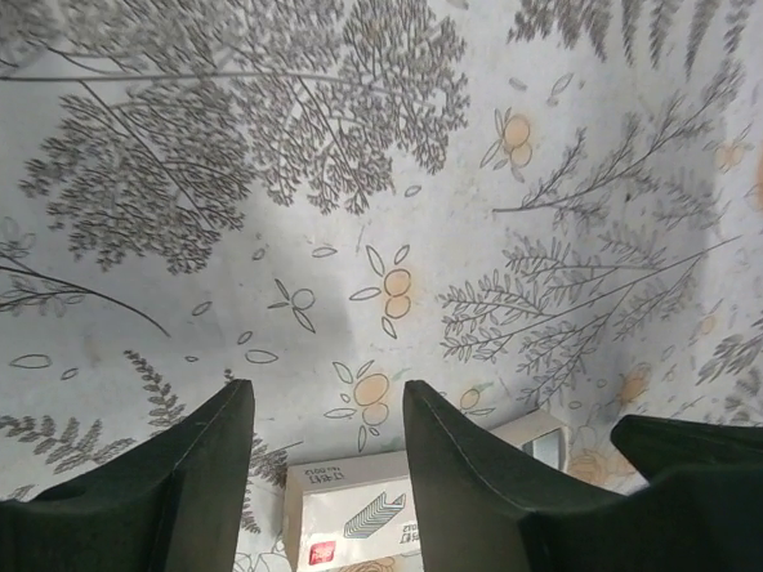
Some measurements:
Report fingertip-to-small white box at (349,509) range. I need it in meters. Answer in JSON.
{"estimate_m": 0.050}
